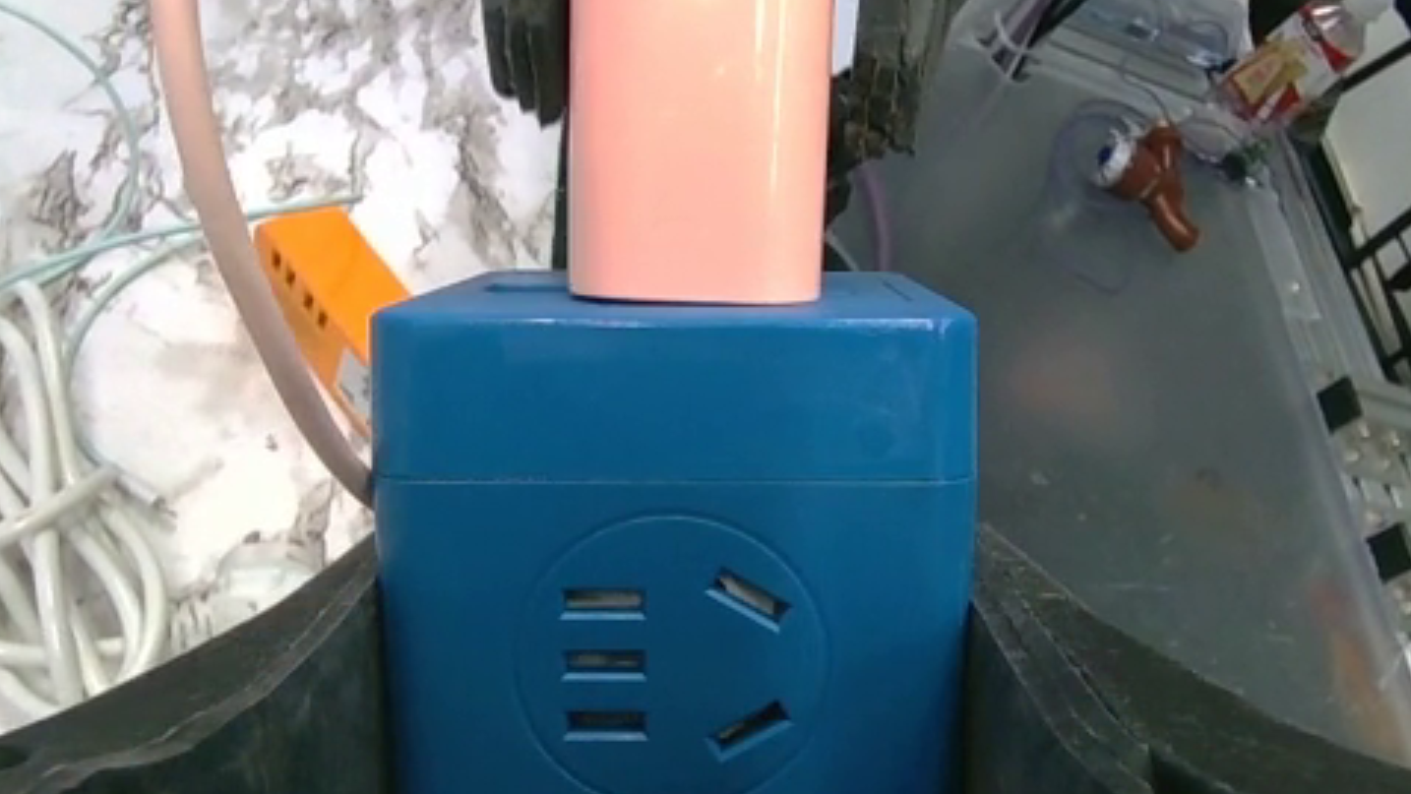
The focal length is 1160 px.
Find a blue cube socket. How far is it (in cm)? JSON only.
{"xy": [674, 529], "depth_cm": 11.0}
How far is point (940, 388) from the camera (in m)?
0.109
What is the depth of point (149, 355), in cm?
44.8
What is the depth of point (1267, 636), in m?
0.647
